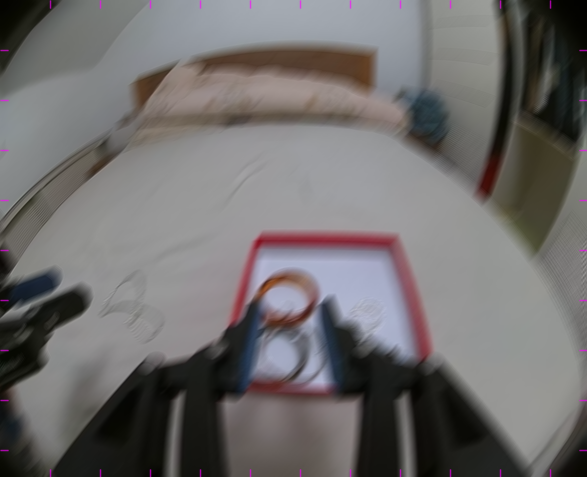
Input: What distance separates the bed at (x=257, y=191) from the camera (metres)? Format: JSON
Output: {"result_m": 0.495}
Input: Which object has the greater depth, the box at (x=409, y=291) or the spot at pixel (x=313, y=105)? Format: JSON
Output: {"result": "spot at pixel (x=313, y=105)"}
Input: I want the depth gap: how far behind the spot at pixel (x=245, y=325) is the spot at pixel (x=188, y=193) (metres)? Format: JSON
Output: {"result_m": 0.412}
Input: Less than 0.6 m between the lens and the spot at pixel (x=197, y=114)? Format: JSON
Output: {"result": false}
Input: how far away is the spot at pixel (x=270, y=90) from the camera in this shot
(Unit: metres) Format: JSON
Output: {"result_m": 1.002}
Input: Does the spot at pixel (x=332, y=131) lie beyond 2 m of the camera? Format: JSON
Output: {"result": false}
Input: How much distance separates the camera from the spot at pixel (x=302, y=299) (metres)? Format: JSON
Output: {"result_m": 0.278}
